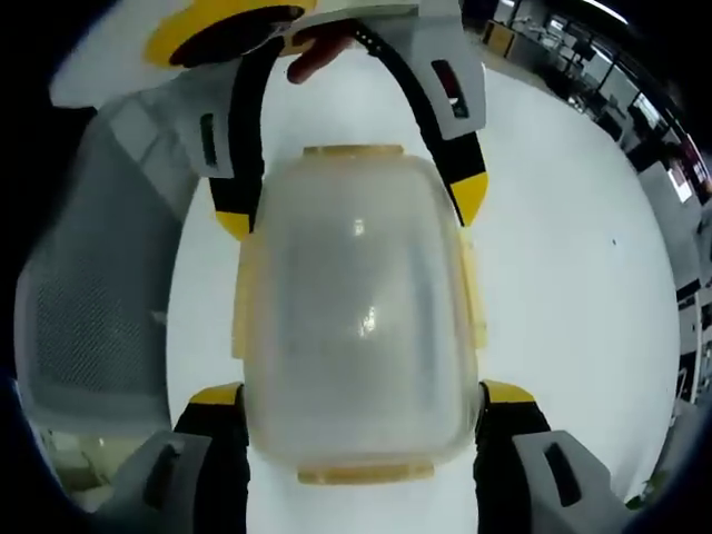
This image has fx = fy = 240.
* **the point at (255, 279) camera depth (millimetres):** 136
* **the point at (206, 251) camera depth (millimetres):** 187
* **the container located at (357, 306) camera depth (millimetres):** 139
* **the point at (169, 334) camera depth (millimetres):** 163
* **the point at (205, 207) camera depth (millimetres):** 202
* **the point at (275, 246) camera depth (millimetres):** 144
